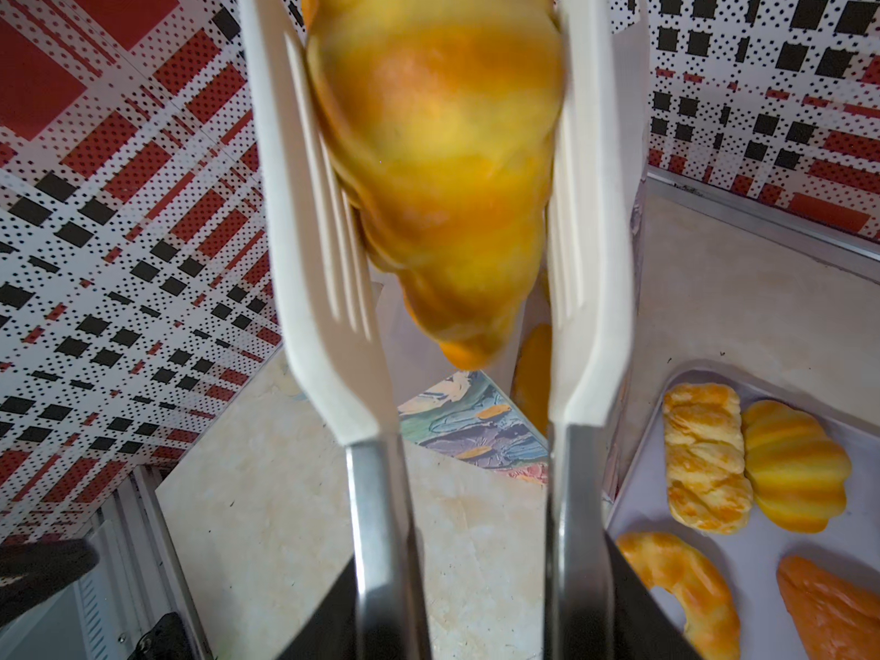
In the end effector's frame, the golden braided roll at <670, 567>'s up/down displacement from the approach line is twenty centimetres down.
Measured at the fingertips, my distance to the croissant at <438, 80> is ten centimetres.
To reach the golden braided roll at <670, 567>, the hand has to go right.
